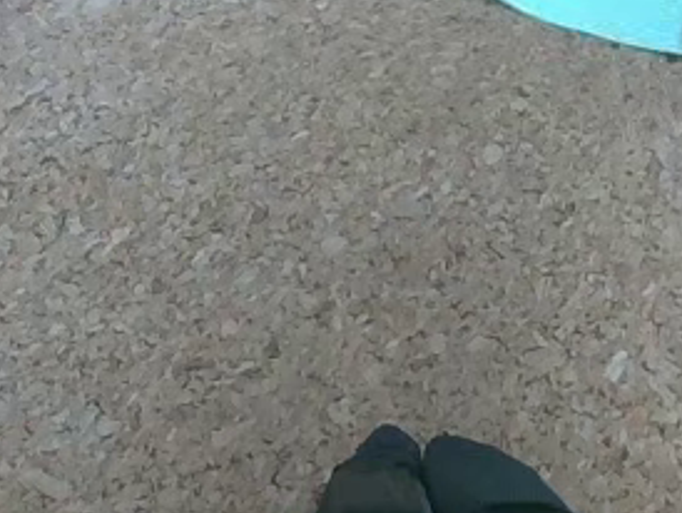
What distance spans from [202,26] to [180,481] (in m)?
0.074

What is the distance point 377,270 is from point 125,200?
3.3 centimetres

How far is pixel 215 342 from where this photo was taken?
0.372 feet

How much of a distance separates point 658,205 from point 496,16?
0.137 ft

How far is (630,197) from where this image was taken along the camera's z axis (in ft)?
0.434

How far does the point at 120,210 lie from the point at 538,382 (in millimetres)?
56

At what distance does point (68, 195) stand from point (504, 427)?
0.062 metres

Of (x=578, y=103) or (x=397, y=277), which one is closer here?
(x=397, y=277)

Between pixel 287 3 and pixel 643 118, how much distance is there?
0.182ft

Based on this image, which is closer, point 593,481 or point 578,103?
point 593,481

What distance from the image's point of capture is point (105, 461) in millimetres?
103

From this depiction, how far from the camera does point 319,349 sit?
11.4 centimetres

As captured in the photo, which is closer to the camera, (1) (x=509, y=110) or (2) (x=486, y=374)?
(2) (x=486, y=374)

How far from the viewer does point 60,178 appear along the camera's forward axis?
0.129m

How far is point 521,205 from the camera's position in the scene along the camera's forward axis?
0.130m

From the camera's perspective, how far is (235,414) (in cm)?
10.8

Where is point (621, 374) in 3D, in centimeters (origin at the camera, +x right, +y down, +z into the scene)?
(3.3, 1.4, 11.4)

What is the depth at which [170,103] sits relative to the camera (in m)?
0.139

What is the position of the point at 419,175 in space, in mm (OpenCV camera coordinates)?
(10, -10, 132)

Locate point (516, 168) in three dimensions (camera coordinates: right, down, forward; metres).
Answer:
(0.024, -0.012, 0.134)

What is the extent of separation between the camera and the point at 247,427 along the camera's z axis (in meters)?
0.107
